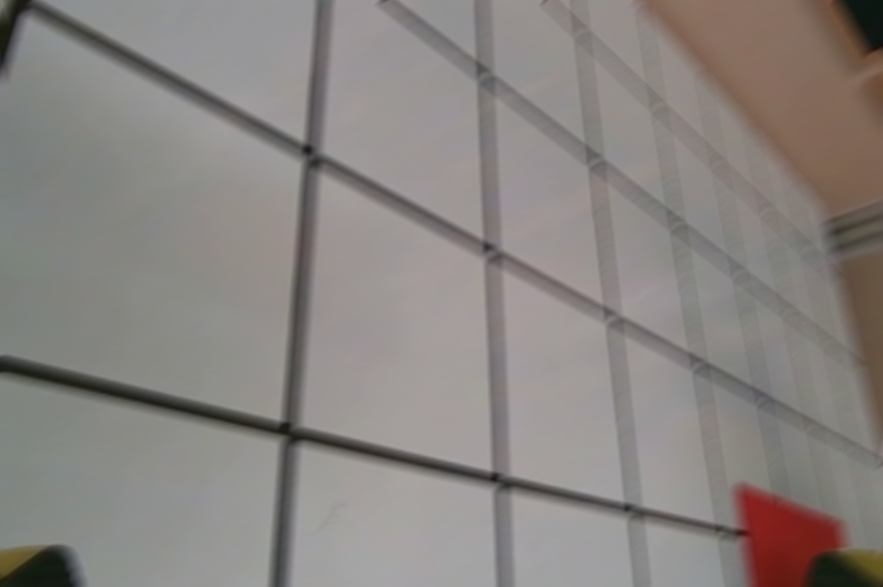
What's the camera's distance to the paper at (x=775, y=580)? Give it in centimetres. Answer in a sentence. The distance from the camera to the paper at (x=775, y=580) is 45.3 centimetres.
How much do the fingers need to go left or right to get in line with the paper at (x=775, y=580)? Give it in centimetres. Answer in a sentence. The horizontal offset in the image from the tool tip to the paper at (x=775, y=580) is 20.7 centimetres right.
